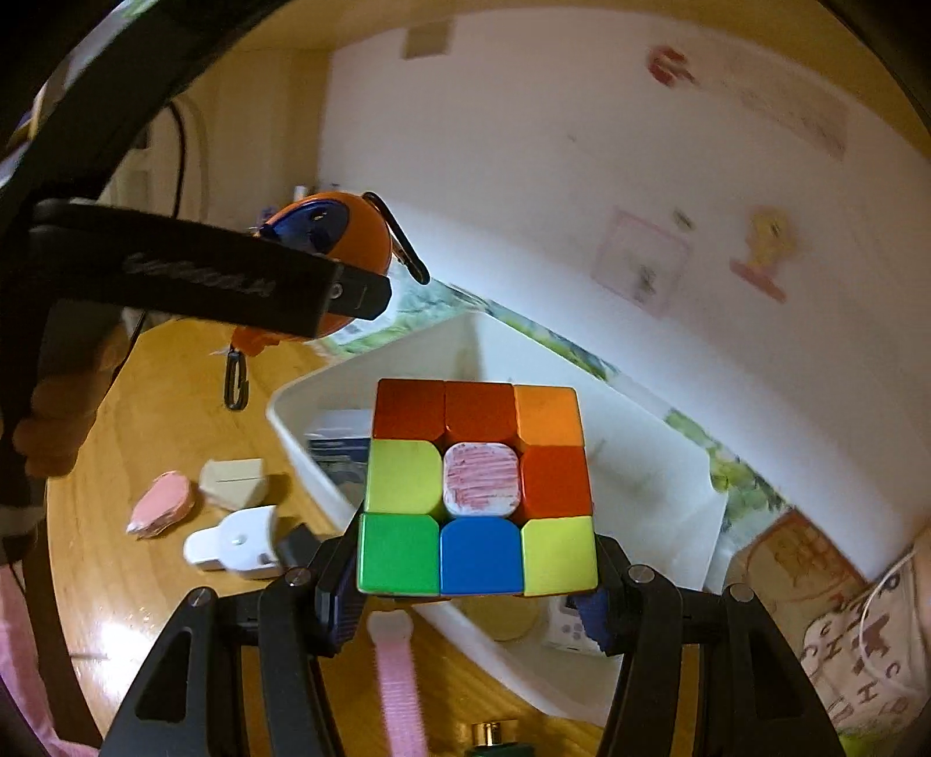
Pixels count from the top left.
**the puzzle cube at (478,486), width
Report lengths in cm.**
1.8 centimeters

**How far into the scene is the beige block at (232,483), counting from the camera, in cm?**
24.3 centimeters

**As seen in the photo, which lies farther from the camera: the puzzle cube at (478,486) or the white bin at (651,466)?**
The white bin

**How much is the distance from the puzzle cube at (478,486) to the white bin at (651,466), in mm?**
286 millimeters

